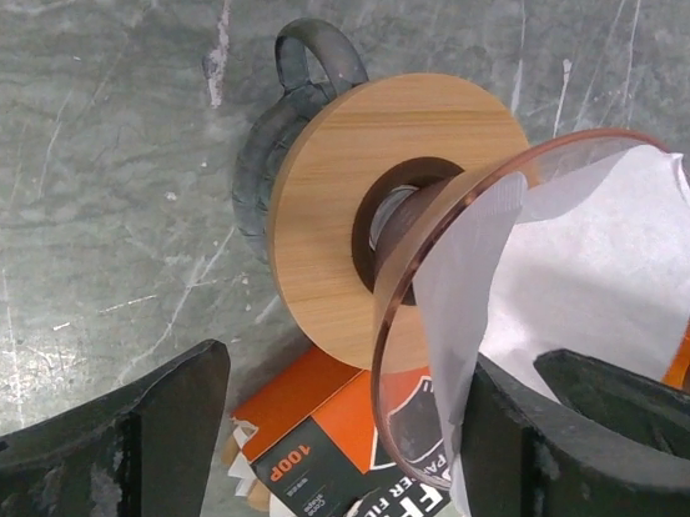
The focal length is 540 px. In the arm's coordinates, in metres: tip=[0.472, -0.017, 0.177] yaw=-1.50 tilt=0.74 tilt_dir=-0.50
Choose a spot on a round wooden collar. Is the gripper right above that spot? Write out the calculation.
Round wooden collar: at (413, 123)
Where the gripper would land: (337, 351)
Error right in the image ≈ 0.052 m
Error up in the image ≈ 0.061 m
Image right, in the arm's axes = (cos(yaw), sin(yaw)) = (cos(-1.50), sin(-1.50)) = (0.071, -0.997)
Image up, in the arm's axes = (-sin(yaw), cos(yaw)) = (0.997, 0.071)
Move = error right · image right + error up · image up = 0.052 · (0.071, -0.997) + 0.061 · (0.997, 0.071) = (0.065, -0.048) m
Goal = tip + move = (0.472, -0.017) + (0.065, -0.048) = (0.537, -0.065) m
Distance to move = √(0.065² + (-0.048)²) = 0.081 m
Lined up (within 0.02 m)? 0.081 ≥ 0.02, so no
